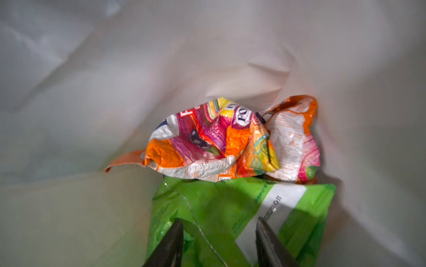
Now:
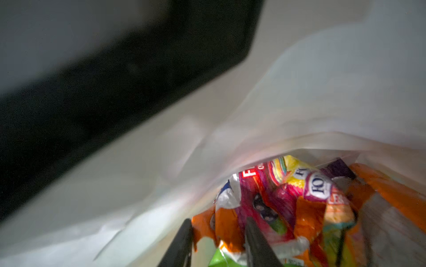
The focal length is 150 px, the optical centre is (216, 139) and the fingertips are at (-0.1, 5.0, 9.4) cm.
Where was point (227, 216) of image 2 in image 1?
[161, 144]
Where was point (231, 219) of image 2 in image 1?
[165, 146]
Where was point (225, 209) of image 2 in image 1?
[159, 139]
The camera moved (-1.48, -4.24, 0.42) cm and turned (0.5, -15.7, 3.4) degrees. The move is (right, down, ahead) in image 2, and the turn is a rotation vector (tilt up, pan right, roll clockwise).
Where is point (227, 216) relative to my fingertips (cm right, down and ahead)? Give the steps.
Same point in image 1: (161, 144)
Lens distortion: small, but non-square pixels can throw off triangulation
Depth: about 10.9 cm
Right of the camera: about 0.8 cm
Down from the camera: about 5.2 cm
From the fingertips = (right, down, depth) - fingertips = (0.8, 5.2, 10.9) - (-0.1, 5.0, 9.4) = (0.9, 0.2, 1.5) cm
Would the fingertips close on that exact spot? maybe
